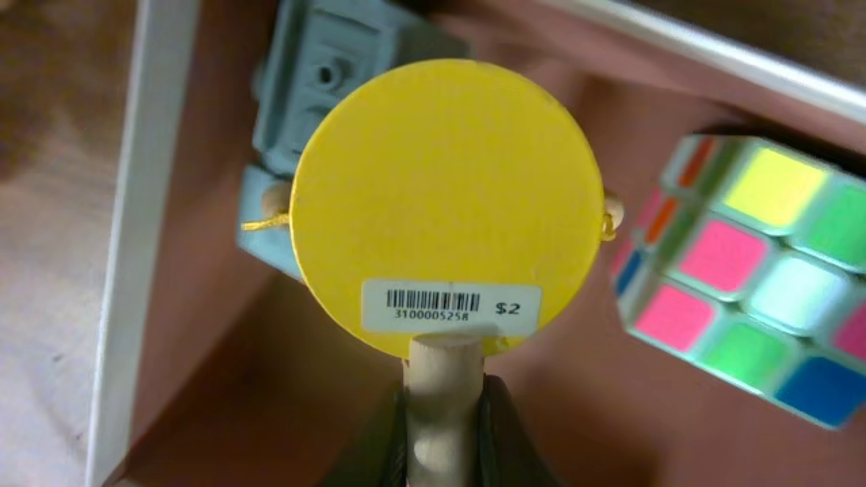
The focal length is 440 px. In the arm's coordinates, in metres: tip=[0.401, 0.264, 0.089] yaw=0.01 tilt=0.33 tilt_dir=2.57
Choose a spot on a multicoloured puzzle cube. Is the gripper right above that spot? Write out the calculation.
Multicoloured puzzle cube: at (738, 269)
Going straight down, the gripper lands at: (493, 271)
Gap right in the picture ≈ 0.067 m
Gap up in the picture ≈ 0.024 m
Picture right, in the arm's axes = (cos(yaw), sin(yaw)) = (cos(0.01), sin(0.01)) = (1.000, 0.010)
Picture up, in the arm's axes = (-sin(yaw), cos(yaw)) = (-0.010, 1.000)
Move = gap right × picture right + gap up × picture up = 0.067 × (1.000, 0.010) + 0.024 × (-0.010, 1.000) = (0.067, 0.025) m
New position = tip + move = (0.401, 0.264) + (0.067, 0.025) = (0.468, 0.289) m
Distance to move = √(0.067² + 0.025²) = 0.072 m
Lined up (within 0.02 m)? 0.072 ≥ 0.02, so no
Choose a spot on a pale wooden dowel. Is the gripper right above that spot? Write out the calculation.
Pale wooden dowel: at (443, 372)
Going straight down, the gripper lands at: (493, 271)
Gap right in the picture ≈ 0.008 m (measured parallel to the ground, though from here the point appears left of the landing spot)
Gap up in the picture ≈ 0.018 m (measured parallel to the ground, though from here the point appears below the landing spot)
Picture right, in the arm's axes = (cos(yaw), sin(yaw)) = (cos(0.01), sin(0.01)) = (1.000, 0.010)
Picture up, in the arm's axes = (-sin(yaw), cos(yaw)) = (-0.010, 1.000)
Move = gap right × picture right + gap up × picture up = 0.008 × (1.000, 0.010) + 0.018 × (-0.010, 1.000) = (0.008, 0.018) m
New position = tip + move = (0.401, 0.264) + (0.008, 0.018) = (0.409, 0.282) m
Distance to move = √(0.008² + 0.018²) = 0.01970 m
Lined up (within 0.02 m)? 0.01970 < 0.02, so yes
